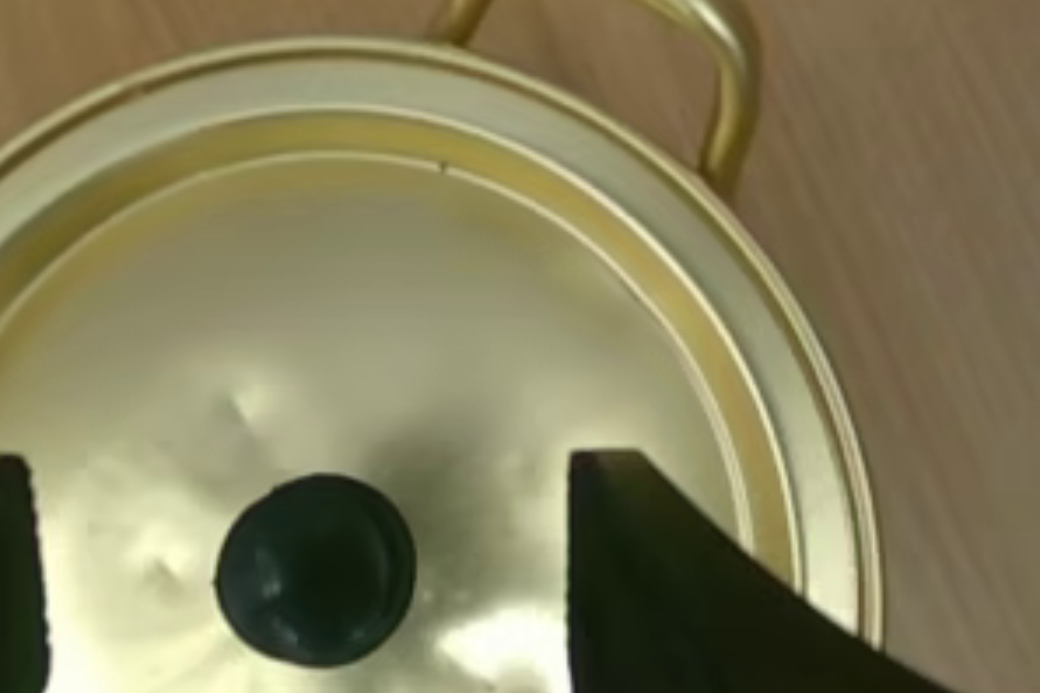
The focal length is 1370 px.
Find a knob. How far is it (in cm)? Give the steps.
Location: (313, 568)
Opposite edges: (245, 644), (389, 501)
Size in the image = sqrt((389 - 245)^2 + (644 - 501)^2) = 203 px
True size ≈ 2.7 cm
Distance = focal length * true size / size in the image = 1370 * 2.7 / 203 = 18.2 cm
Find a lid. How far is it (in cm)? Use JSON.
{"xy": [358, 320], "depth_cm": 21.3}
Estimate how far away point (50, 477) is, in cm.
20.6
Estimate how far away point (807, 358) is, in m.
0.214
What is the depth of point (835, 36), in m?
0.299
